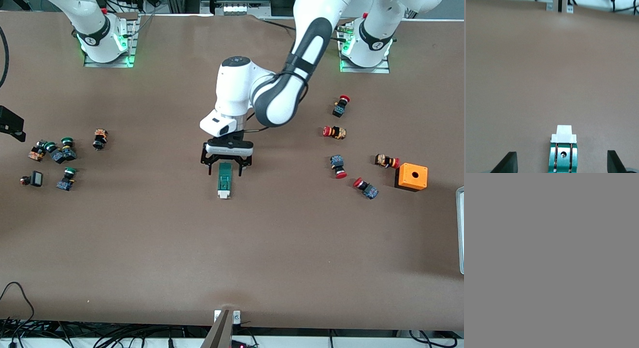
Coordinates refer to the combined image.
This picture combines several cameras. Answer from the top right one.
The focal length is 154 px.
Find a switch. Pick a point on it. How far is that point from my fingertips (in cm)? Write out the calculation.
Where the fingertips would meet: at (563, 154), depth ≈ 16.4 cm
Switch: at (563, 162), depth ≈ 21.3 cm
Ahead = object depth − fingertip depth = 21.3 − 16.4 = 4.9 cm
Right of the fingertips ≈ -0.2 cm
Down from the fingertips ≈ 3.0 cm
Distance = √(ahead² + right² + down²) = √(4.9² + (-0.2)² + 3.0²) = 5.7 cm
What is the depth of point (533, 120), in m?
0.282
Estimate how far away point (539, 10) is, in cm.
42.6
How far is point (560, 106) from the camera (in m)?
0.301
